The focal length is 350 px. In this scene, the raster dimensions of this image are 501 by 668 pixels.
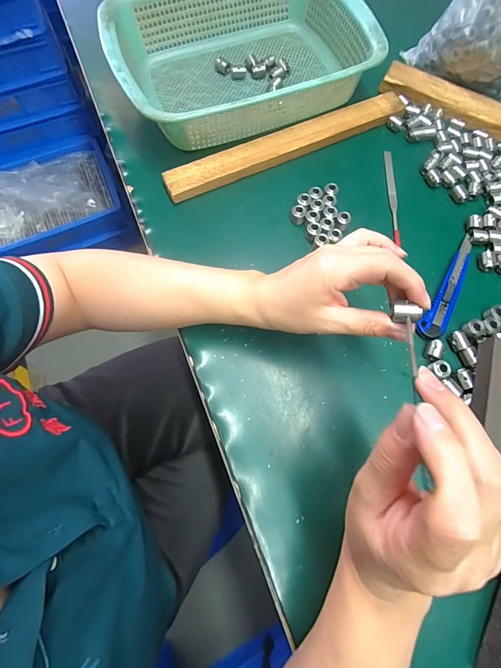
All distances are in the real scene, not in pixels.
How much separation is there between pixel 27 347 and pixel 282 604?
272 millimetres

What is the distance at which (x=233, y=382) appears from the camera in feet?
1.07

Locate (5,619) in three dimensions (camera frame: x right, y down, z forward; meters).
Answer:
(-0.109, 0.126, 0.188)

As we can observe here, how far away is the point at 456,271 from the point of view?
34.1 centimetres

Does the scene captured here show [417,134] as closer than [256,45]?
Yes

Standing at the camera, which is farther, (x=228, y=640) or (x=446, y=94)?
(x=228, y=640)

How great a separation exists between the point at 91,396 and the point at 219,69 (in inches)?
17.03

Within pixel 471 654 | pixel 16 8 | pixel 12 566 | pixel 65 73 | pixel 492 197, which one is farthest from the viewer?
pixel 65 73

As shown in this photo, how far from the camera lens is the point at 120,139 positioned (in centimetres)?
38.9

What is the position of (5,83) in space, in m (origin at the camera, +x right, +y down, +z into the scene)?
(-0.591, -0.617, 0.813)

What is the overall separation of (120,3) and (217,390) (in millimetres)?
449

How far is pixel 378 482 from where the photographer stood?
0.17 metres

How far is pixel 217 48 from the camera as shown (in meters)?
0.43

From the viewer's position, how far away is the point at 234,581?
3.017ft

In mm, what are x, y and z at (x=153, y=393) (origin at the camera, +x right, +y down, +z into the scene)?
(-102, 58, 401)

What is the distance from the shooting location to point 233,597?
89.8 cm

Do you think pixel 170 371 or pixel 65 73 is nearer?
pixel 170 371

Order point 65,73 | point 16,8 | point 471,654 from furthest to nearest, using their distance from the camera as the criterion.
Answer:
point 65,73, point 16,8, point 471,654

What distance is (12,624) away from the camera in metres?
0.19

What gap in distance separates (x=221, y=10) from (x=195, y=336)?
1.399 ft

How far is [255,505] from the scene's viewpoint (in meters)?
0.30

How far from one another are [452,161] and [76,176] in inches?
39.44

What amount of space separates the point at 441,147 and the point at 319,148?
0.15 meters
